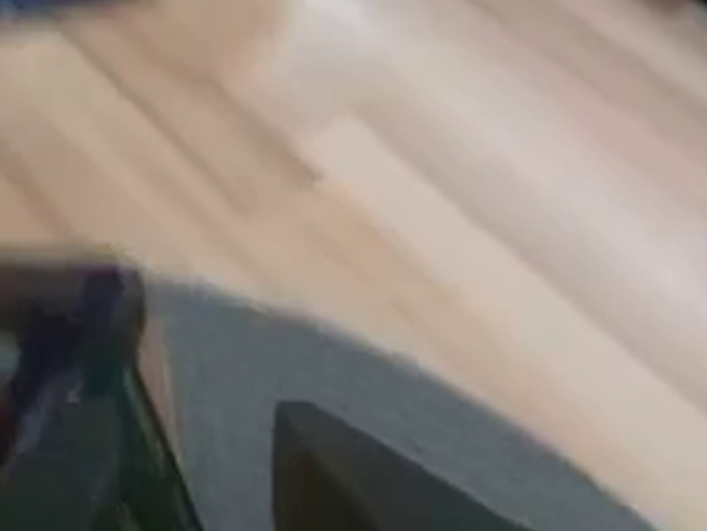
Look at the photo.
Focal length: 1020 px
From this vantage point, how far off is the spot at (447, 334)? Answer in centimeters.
24.0 centimeters
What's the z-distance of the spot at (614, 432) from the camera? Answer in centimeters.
23.8 centimeters
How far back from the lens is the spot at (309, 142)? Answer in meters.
0.265 meters
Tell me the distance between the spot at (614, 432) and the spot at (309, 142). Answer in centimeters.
9.8 centimeters
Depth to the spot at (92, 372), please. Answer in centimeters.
13.1 centimeters
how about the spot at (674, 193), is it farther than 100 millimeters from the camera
Yes
